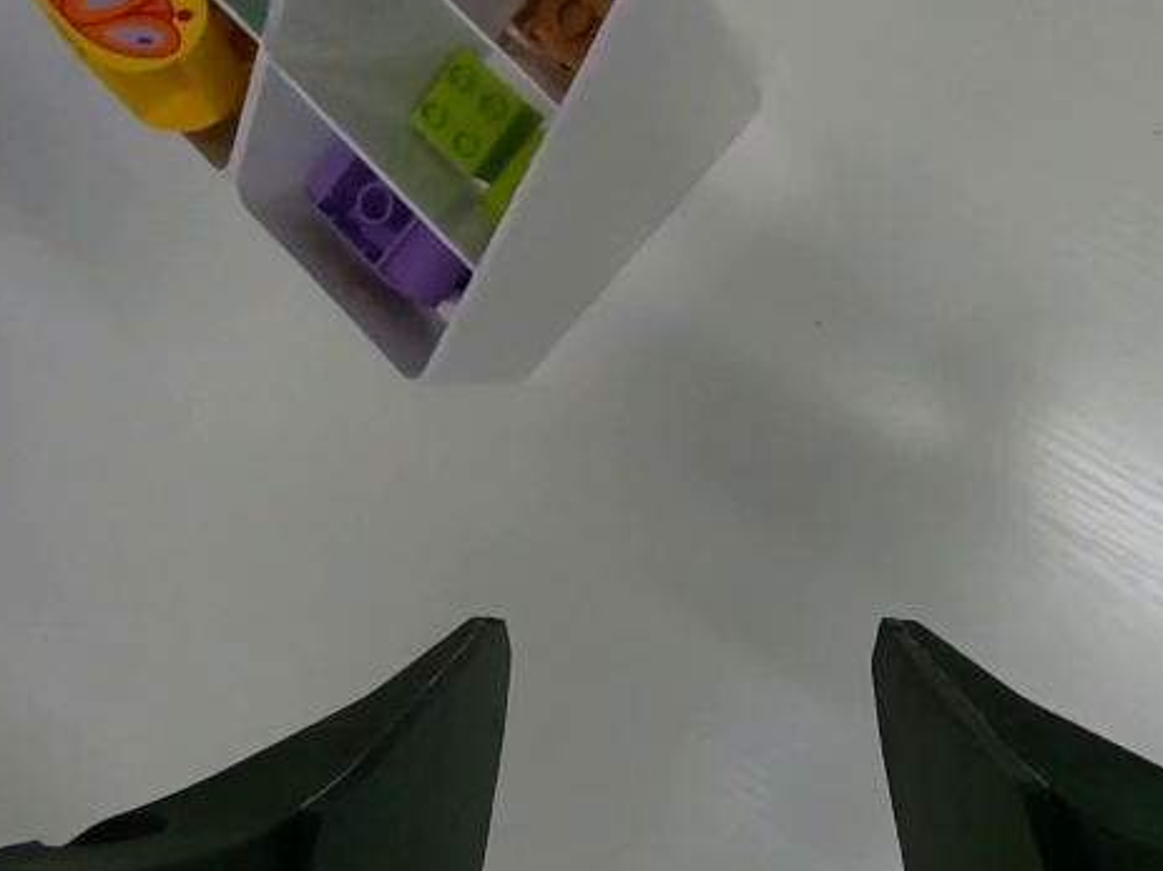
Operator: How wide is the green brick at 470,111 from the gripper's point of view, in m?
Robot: 0.040 m
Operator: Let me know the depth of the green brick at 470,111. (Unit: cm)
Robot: 34.7 cm
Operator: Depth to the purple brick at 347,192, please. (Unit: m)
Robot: 0.329 m
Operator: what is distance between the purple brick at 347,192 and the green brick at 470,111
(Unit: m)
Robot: 0.053 m
